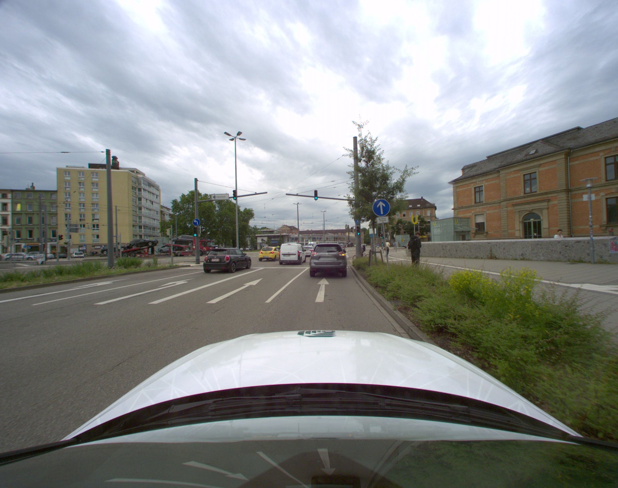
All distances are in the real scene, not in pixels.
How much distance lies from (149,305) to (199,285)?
3.23m

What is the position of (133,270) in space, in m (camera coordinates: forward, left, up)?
(12.92, 10.06, -1.55)

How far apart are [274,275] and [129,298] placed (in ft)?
21.0

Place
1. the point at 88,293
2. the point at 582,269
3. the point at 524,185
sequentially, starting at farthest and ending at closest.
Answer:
the point at 524,185 → the point at 582,269 → the point at 88,293

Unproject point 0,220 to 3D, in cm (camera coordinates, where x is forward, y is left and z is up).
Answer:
(5655, 7655, 547)

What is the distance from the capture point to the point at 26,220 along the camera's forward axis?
57.6 m

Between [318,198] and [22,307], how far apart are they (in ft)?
55.9

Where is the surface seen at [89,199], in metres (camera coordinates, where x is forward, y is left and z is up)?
(60.41, 58.56, 11.19)

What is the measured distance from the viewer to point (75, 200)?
59.8 meters

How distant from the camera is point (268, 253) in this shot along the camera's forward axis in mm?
22606

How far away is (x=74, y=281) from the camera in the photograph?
31.8 ft

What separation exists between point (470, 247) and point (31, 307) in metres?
22.8

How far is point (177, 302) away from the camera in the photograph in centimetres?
626

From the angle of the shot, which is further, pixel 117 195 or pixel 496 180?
pixel 117 195

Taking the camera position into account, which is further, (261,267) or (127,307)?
(261,267)

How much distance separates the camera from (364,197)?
11087 millimetres

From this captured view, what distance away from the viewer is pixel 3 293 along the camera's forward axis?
24.7 feet

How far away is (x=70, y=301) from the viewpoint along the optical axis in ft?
21.2

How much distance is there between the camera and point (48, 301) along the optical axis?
253 inches

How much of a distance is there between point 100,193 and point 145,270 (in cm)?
6788

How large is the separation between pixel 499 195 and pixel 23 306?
42.3m

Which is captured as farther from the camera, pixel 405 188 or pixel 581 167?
pixel 581 167

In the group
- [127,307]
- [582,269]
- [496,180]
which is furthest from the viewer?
[496,180]
